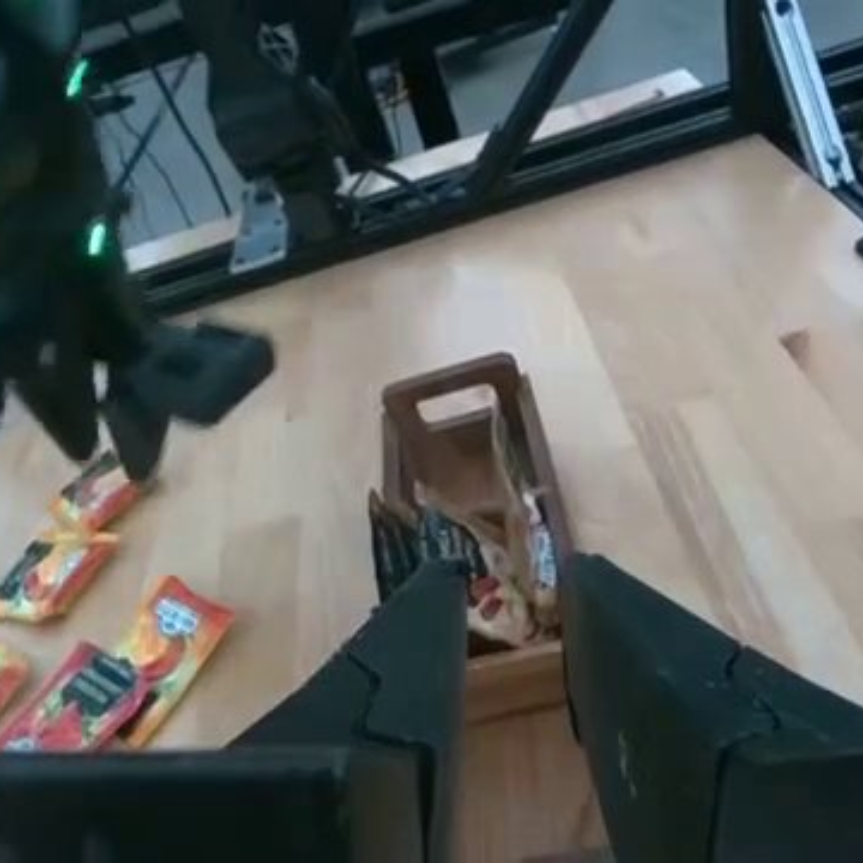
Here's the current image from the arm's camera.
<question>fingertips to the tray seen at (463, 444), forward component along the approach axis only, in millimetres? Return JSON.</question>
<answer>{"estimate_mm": 281}</answer>
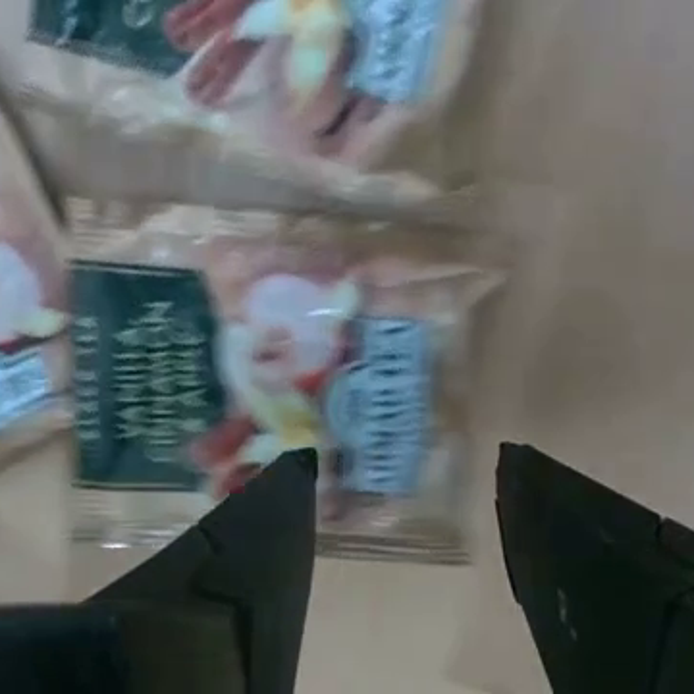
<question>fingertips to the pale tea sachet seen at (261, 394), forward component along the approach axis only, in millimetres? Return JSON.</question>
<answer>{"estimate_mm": 15}</answer>
